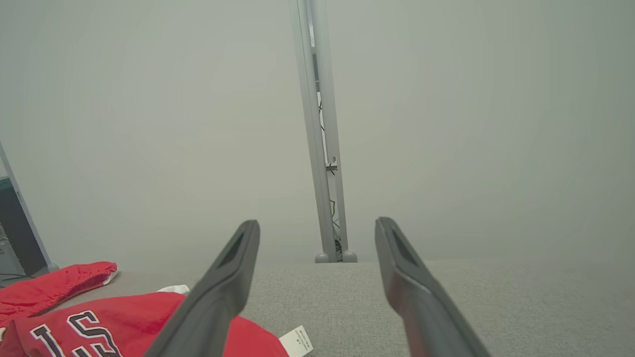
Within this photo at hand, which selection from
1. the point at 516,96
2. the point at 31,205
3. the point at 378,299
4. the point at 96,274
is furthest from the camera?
the point at 31,205

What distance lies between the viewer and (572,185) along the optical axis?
0.626 metres

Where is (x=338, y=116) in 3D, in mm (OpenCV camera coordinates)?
(49, -141, 683)

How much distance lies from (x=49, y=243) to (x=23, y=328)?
0.892 meters

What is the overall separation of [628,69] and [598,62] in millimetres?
61

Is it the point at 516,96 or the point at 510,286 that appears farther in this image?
the point at 516,96

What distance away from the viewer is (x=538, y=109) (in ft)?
1.990

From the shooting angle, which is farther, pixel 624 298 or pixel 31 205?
pixel 31 205

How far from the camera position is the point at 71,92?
745 millimetres

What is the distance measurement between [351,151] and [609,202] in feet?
1.907

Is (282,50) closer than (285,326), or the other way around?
(285,326)

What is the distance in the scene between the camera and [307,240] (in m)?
0.764

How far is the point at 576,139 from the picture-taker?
60.6 centimetres

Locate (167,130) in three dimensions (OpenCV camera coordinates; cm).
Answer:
(-38.2, -12.2, 73.9)

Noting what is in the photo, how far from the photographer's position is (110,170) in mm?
788

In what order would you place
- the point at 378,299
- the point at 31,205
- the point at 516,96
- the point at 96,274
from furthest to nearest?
1. the point at 31,205
2. the point at 516,96
3. the point at 96,274
4. the point at 378,299

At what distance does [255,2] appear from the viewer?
2.117 feet

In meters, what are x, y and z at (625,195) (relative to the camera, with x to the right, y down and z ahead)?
(0.674, 0.035, 0.611)

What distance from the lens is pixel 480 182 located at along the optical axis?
0.658 m

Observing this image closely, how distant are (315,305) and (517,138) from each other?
564mm

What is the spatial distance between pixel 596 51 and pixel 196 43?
0.833 metres

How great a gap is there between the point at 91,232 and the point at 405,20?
1.025 m

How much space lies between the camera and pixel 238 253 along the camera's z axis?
0.283ft
